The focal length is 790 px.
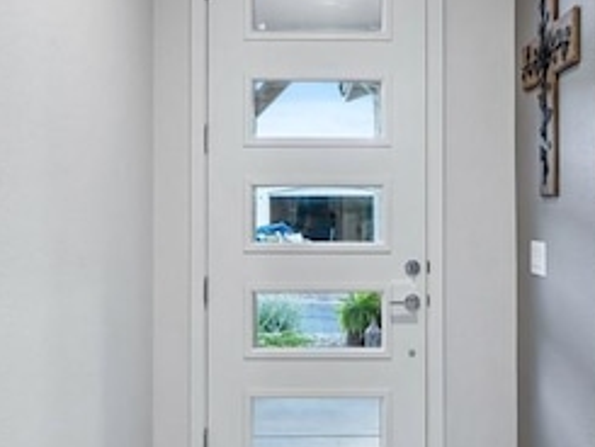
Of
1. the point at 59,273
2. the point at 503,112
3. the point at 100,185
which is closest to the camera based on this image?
the point at 59,273

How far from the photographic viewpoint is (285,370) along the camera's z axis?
3221 millimetres

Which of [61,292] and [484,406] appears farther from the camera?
[484,406]

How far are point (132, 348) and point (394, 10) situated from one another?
1645mm

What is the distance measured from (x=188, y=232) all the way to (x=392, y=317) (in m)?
0.89

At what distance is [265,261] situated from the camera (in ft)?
10.5

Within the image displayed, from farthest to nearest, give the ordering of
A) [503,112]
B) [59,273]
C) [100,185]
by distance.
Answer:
1. [503,112]
2. [100,185]
3. [59,273]

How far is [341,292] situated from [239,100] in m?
0.87

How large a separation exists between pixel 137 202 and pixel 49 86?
970 mm

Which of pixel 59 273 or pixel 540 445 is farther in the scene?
pixel 540 445

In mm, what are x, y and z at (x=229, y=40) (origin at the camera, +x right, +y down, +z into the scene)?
(-264, -734, 3196)

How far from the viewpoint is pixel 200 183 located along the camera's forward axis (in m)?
3.20

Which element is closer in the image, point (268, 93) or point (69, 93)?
point (69, 93)

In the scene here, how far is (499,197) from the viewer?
315cm

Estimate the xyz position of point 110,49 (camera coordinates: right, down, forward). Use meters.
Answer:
(-0.59, -0.55, 2.57)

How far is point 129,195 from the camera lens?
112 inches

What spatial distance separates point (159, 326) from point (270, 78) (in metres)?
1.08

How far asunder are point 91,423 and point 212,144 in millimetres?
1256

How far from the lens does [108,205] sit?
2.55 m

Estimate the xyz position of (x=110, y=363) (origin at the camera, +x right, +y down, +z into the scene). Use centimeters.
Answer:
(-58, 44, 257)

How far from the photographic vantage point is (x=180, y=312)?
10.6 ft

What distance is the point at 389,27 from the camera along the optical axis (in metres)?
3.16

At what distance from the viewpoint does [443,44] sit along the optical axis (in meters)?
3.14
